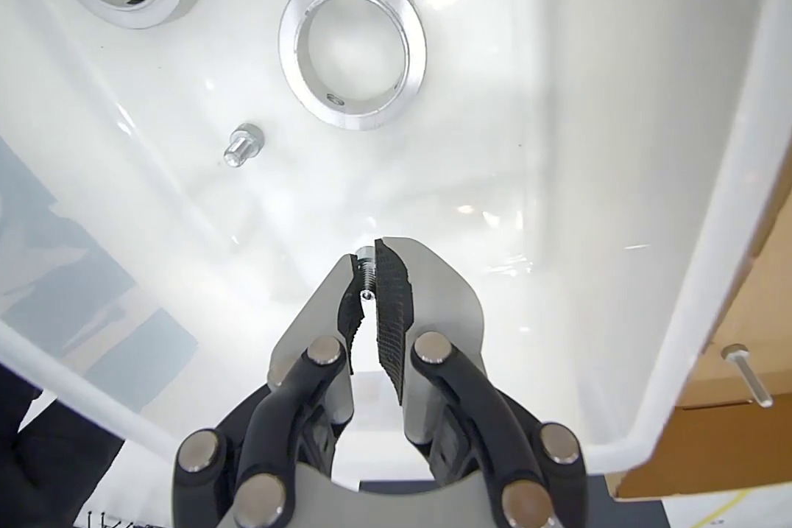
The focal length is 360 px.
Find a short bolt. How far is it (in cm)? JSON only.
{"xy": [244, 146], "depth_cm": 14.4}
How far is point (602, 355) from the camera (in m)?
0.141
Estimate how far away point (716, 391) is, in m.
0.265
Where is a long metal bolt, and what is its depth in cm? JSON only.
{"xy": [746, 376], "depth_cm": 21.5}
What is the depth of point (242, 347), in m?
0.263
